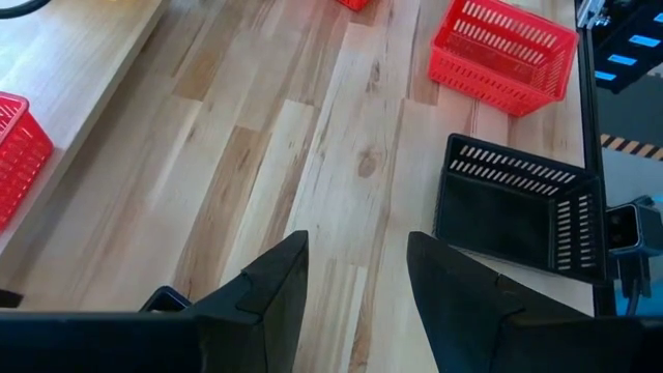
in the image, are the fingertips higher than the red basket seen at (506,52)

no

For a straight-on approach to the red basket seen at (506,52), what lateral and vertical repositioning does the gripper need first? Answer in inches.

8.5 inches to the right and 3.0 inches up

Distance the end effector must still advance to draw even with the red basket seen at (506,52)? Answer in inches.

15.0 inches

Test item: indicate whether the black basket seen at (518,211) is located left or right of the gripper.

right

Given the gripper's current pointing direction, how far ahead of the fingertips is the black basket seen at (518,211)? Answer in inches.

9.4 inches

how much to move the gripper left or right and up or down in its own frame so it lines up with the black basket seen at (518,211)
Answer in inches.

7.5 inches to the right and 3.6 inches down

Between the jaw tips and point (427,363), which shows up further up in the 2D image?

the jaw tips

